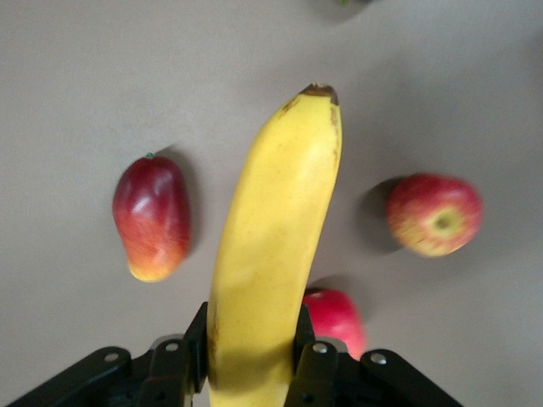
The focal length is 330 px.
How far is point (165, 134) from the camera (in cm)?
31.0
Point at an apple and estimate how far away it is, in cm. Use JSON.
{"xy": [434, 209], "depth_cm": 27.1}
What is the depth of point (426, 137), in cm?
31.5
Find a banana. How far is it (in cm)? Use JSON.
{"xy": [283, 191], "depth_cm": 11.0}
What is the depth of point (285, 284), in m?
0.116
